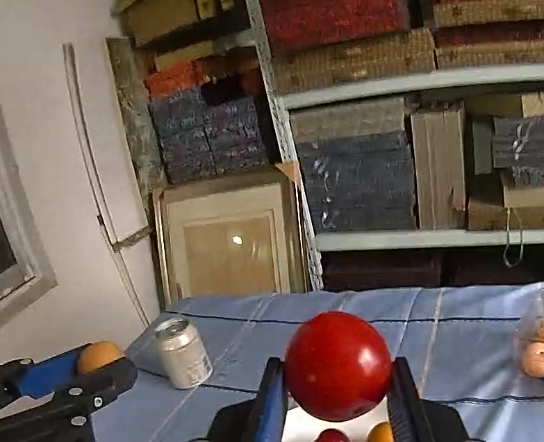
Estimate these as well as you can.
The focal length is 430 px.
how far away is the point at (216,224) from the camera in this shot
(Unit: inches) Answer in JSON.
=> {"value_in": 62.5}
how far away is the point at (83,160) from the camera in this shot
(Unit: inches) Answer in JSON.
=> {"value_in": 60.2}
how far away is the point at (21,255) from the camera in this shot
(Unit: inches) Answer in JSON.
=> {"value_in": 53.8}
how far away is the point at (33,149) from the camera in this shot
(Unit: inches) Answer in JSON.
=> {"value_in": 53.2}
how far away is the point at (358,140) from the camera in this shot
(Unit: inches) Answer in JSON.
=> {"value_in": 54.4}
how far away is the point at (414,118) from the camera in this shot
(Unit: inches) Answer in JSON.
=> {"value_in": 50.5}
